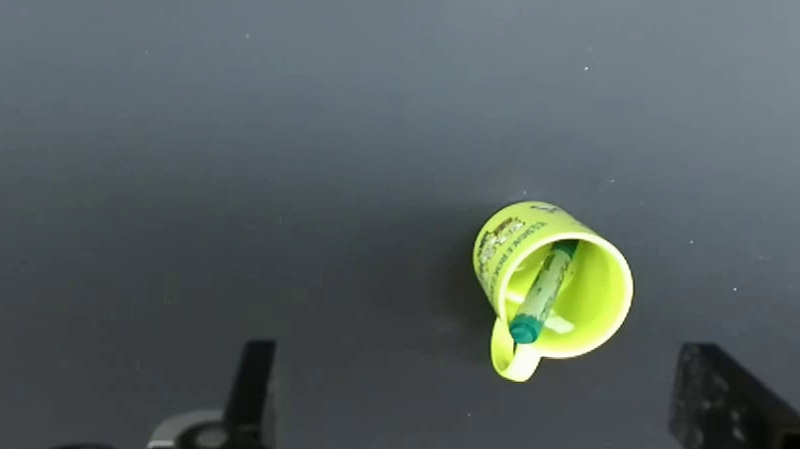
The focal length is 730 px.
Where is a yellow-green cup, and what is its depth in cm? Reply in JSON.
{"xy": [527, 226], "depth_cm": 49.0}
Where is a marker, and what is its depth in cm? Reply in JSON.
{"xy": [536, 316], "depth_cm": 46.7}
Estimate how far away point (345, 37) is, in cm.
50.7
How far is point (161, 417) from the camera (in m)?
0.600
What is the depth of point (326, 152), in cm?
53.3
